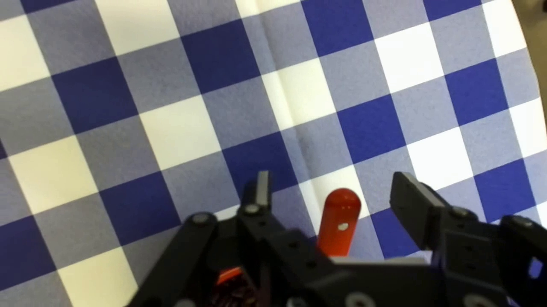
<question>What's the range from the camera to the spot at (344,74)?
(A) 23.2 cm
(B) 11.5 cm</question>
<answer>A</answer>
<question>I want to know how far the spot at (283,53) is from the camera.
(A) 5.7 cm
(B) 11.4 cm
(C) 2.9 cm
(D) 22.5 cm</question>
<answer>D</answer>
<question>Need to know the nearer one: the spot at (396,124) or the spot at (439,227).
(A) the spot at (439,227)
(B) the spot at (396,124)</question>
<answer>A</answer>
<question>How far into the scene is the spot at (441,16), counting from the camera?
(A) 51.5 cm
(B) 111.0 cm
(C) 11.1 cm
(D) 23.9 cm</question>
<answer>D</answer>
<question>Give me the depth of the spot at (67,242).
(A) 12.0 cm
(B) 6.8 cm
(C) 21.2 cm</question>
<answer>C</answer>
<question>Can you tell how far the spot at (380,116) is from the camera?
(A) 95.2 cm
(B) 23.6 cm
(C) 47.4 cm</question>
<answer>B</answer>
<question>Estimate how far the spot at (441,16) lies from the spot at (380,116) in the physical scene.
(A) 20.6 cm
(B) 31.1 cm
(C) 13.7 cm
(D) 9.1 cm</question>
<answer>D</answer>
